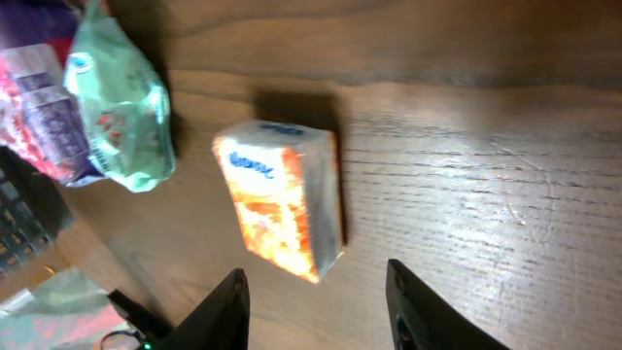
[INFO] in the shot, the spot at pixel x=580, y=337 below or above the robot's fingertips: below
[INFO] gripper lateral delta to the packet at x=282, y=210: left 11 mm
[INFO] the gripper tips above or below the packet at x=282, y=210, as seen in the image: below
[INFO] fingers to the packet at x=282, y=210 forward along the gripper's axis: 46 mm
